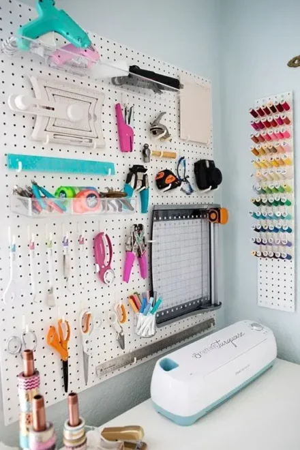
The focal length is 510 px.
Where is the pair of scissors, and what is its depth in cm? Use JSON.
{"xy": [86, 339], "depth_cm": 142.3}
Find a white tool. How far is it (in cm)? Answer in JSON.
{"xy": [211, 371], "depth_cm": 143.0}
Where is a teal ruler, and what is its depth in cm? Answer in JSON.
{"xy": [58, 164], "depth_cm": 136.1}
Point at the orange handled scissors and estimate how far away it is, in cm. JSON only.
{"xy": [61, 345], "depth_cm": 136.7}
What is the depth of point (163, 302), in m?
1.673
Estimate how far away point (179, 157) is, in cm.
174.4
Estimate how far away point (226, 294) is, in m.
2.007
